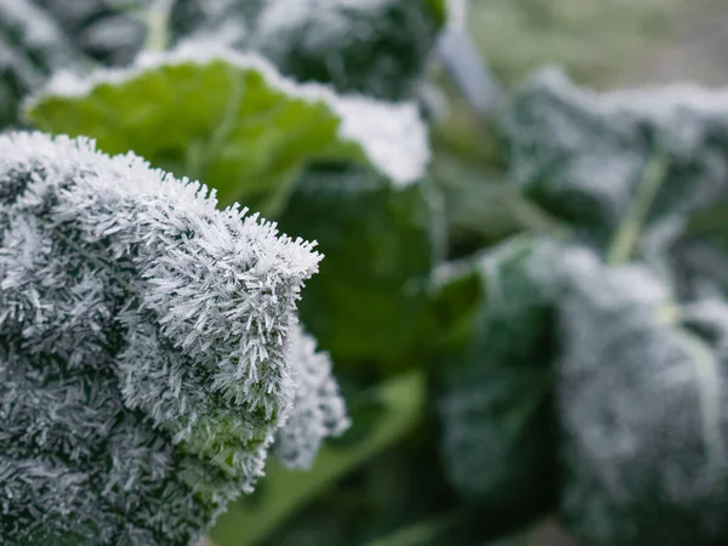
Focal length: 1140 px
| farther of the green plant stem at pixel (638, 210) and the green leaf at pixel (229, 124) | the green plant stem |
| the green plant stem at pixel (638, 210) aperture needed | 0.7 cm |
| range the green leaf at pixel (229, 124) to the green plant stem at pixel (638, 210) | 18.2 cm |
